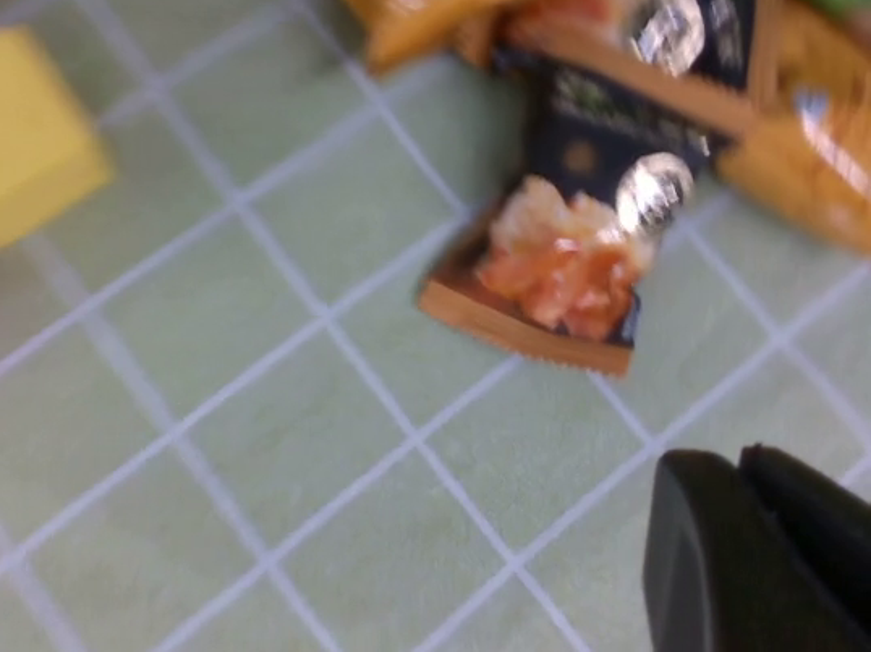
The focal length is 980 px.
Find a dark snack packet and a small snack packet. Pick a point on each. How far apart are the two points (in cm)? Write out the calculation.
Dark snack packet: at (679, 29), depth ~ 26.7 cm
Small snack packet: at (538, 280), depth ~ 26.4 cm
Difference in the image plane ~ 7.8 cm
Depth difference = 26.7 - 26.4 = 0.3 cm
Total distance = sqrt(difference in the image plane**2 + depth difference**2) = sqrt(7.8**2 + 0.3**2) = 7.8 cm
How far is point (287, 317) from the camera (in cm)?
26.9
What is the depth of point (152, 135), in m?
0.278
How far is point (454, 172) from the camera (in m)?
0.283
